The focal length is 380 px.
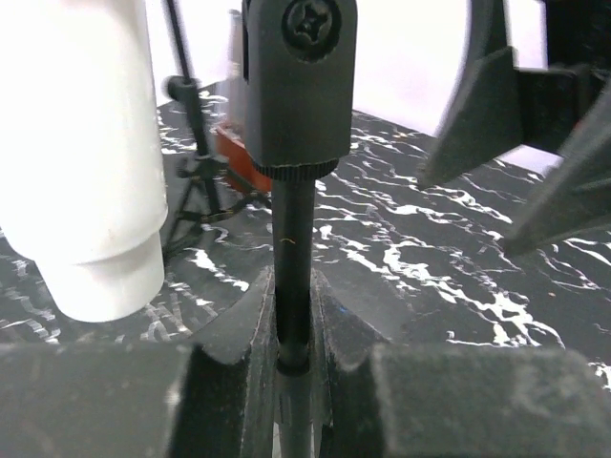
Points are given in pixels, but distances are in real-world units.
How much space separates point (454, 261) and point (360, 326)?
33.2 cm

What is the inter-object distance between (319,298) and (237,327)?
1.16 inches

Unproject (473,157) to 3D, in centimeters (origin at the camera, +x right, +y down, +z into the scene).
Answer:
(11.3, -4.8, 24.1)

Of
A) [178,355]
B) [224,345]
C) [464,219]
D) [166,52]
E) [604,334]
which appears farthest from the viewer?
[166,52]

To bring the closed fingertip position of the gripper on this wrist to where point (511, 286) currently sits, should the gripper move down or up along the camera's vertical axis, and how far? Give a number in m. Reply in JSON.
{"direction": "down", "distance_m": 0.035}

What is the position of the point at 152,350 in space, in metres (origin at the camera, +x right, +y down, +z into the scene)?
(-0.013, 0.011, 0.034)

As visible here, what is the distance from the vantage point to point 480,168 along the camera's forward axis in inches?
19.87

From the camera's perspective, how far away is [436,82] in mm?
545

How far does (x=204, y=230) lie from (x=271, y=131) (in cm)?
35.8

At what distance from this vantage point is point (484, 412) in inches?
1.20

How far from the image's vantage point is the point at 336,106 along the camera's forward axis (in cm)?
8.0

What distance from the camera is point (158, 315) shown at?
344 mm

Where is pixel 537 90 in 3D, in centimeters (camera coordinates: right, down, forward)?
(14.0, -8.3, 21.6)

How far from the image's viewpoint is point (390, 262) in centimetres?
38.6

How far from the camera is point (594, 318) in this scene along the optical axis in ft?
1.101

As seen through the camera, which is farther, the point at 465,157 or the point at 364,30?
the point at 364,30

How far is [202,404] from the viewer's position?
0.042 meters

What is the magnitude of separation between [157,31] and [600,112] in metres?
0.638

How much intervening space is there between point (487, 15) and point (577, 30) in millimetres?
45

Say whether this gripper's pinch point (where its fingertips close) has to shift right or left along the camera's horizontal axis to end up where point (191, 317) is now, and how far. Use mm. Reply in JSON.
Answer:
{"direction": "left", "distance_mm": 96}

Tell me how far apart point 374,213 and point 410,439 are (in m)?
0.421

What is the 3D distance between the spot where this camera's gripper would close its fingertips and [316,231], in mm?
273

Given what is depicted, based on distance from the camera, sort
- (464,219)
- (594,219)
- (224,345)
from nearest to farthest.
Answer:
(224,345) → (594,219) → (464,219)

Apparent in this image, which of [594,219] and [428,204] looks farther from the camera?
[428,204]

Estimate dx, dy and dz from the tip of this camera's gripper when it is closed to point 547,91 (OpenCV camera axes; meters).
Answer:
(0.143, -0.098, 0.060)

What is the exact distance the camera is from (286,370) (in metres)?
0.120

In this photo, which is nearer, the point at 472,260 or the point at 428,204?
the point at 472,260
